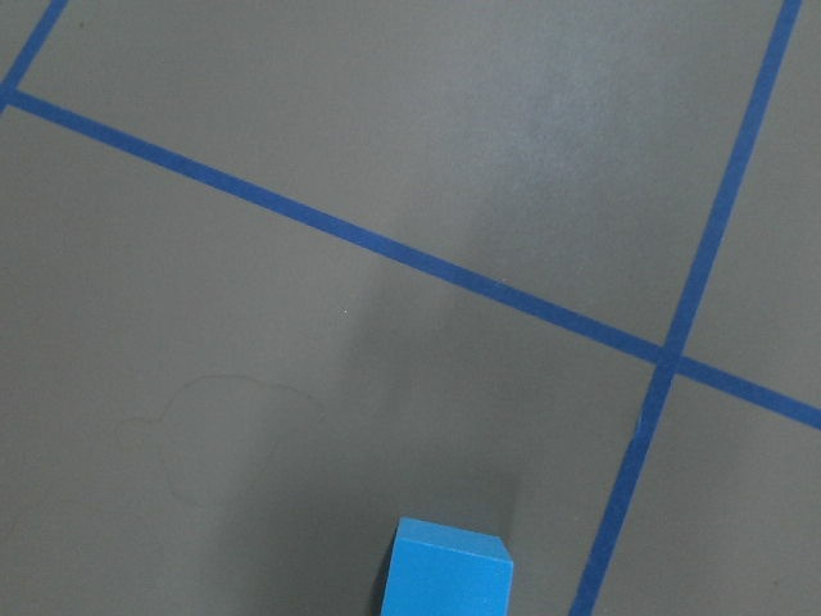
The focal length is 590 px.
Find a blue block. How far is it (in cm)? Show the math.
Position in the image: (449, 571)
Edges: (391, 566), (509, 587)
Apparent size = √((509 - 391)² + (587 - 566)²) = 120 px
True size ≈ 4.9 cm
Distance = focal length × true size / apparent size = 590 × 4.9 / 120 = 24.1 cm
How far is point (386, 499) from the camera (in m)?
0.30
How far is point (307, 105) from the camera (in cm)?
33.6
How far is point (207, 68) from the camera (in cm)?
34.2
